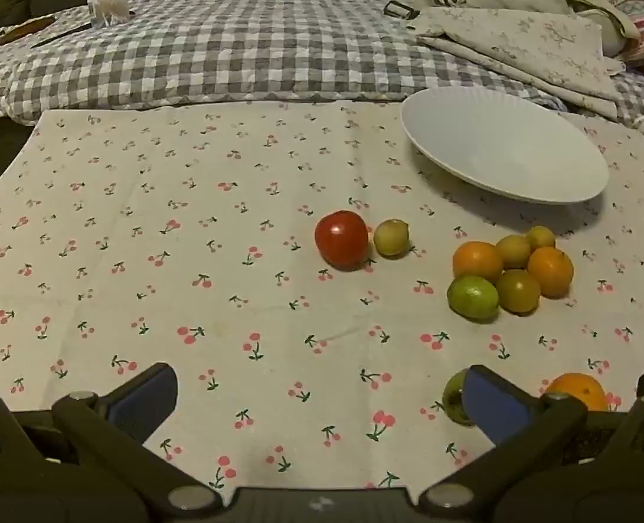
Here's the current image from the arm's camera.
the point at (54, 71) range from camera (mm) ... 469
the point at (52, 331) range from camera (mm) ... 261
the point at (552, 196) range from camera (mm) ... 358
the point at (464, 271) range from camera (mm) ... 292
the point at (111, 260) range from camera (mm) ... 311
